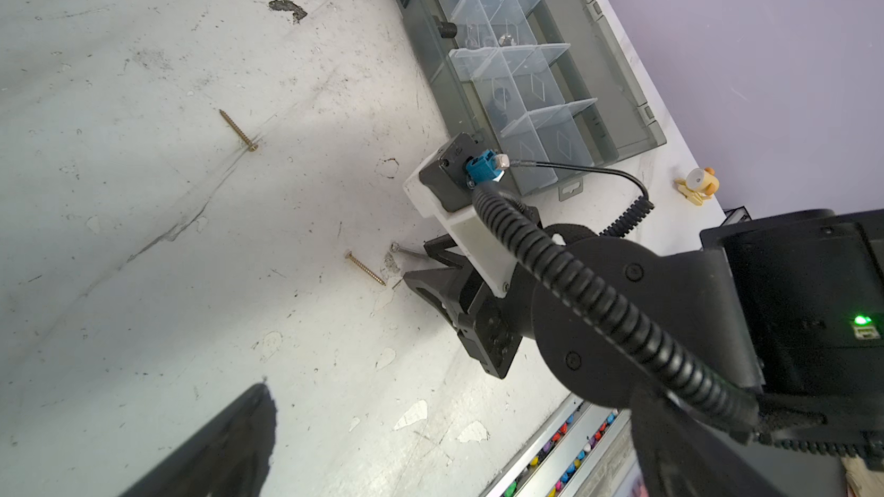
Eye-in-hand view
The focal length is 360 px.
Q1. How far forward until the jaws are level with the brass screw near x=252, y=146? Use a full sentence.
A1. The remaining forward travel before the fingers are even with the brass screw near x=252, y=146 is 21.3 cm.

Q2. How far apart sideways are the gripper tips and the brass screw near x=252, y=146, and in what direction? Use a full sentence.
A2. The left-right offset of the brass screw near x=252, y=146 with respect to the end effector is 15.9 cm to the left.

